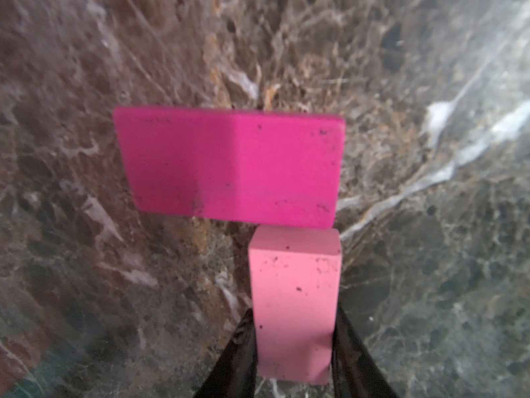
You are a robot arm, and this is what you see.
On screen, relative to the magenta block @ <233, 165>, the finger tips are lower.
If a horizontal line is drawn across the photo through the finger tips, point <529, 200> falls above it.
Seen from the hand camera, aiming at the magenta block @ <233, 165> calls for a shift up.
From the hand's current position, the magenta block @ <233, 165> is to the left.
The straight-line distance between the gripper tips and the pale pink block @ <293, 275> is 4 centimeters.
